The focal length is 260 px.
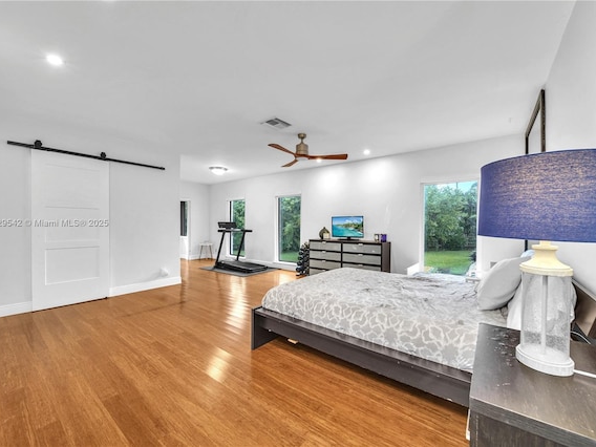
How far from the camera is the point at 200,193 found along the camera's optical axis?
9091 mm

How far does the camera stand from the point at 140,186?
4802mm

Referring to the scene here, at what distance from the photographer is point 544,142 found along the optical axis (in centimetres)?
242

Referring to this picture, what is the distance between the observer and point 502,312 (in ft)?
6.07

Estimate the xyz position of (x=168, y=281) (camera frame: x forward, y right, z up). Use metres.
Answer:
(5.18, -2.47, -1.11)

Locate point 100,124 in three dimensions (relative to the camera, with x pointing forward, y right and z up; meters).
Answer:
(3.87, -2.79, 1.40)

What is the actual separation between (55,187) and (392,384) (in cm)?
497

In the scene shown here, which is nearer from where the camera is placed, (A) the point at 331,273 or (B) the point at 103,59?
(B) the point at 103,59

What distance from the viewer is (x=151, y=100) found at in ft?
10.1

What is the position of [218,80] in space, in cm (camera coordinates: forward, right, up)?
(260, -76, 139)

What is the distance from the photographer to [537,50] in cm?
205

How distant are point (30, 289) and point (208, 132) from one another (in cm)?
324

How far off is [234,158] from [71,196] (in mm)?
2762

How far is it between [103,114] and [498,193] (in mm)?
4346

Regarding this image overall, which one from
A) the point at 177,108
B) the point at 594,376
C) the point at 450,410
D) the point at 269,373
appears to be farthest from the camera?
the point at 177,108

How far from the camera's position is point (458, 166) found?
4.43 m

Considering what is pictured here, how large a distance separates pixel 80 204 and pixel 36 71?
216 cm

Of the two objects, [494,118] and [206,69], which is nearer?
[206,69]

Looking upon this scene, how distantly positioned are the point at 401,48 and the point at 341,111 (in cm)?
124

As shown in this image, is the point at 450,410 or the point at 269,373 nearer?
the point at 450,410

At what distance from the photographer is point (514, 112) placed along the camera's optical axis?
317cm

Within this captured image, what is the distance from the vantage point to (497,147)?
13.3ft

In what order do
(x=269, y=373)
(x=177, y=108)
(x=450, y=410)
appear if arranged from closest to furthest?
(x=450, y=410) → (x=269, y=373) → (x=177, y=108)
